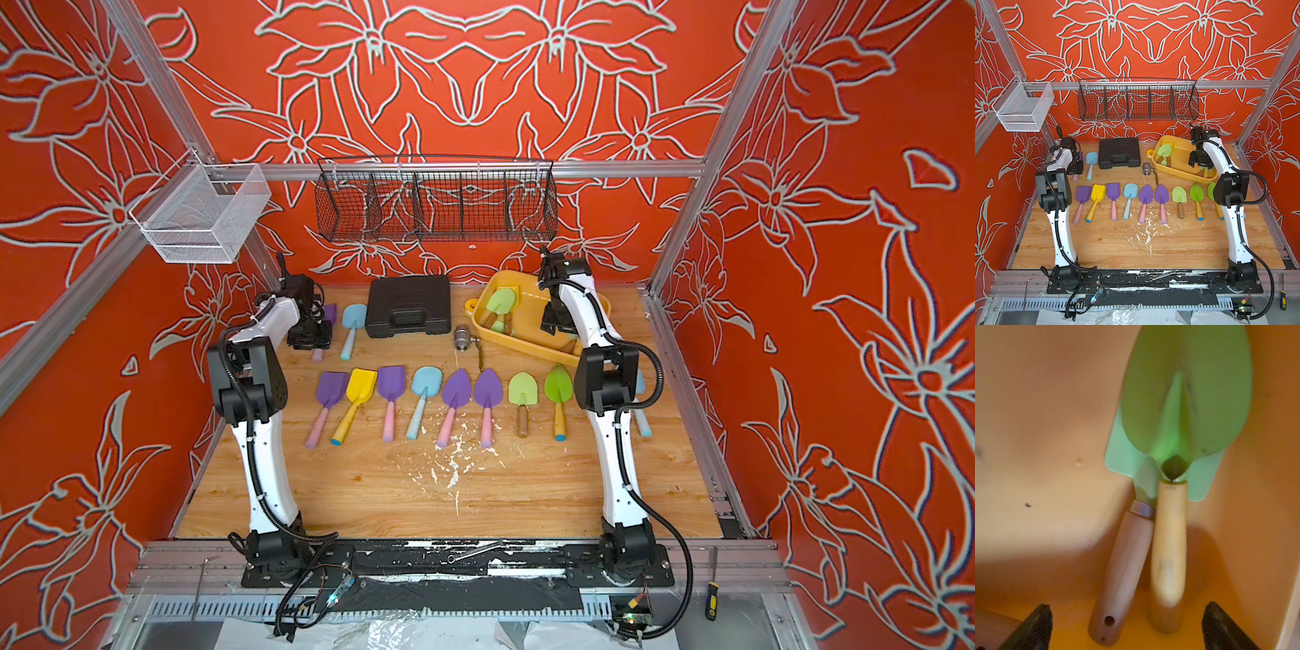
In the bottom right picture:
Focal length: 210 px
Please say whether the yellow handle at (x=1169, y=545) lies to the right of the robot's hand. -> yes
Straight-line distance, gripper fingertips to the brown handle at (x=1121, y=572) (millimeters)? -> 44 mm
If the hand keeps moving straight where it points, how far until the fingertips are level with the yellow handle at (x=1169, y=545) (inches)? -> 1.8 in
